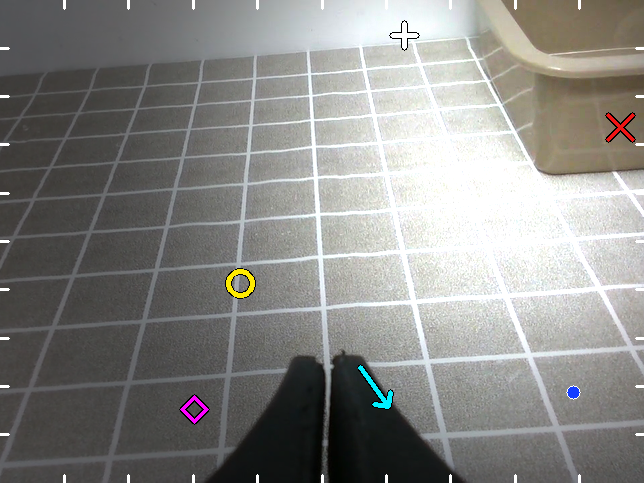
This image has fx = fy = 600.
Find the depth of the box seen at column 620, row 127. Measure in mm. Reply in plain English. The camera sees the box seen at column 620, row 127 at a depth of 358mm.
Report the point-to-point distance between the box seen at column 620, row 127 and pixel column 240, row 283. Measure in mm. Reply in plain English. The actual distance between the box seen at column 620, row 127 and pixel column 240, row 283 is close to 238mm.
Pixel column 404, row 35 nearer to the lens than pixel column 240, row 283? No.
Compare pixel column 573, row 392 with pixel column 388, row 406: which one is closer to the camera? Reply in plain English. Of pixel column 388, row 406 and pixel column 573, row 392, the one nearer the lens is pixel column 388, row 406.
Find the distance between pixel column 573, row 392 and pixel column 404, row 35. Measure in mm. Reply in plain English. The 3D distance between pixel column 573, row 392 and pixel column 404, row 35 comes to 383mm.
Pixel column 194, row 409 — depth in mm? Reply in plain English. Along the camera's viewing axis, pixel column 194, row 409 is 270mm out.
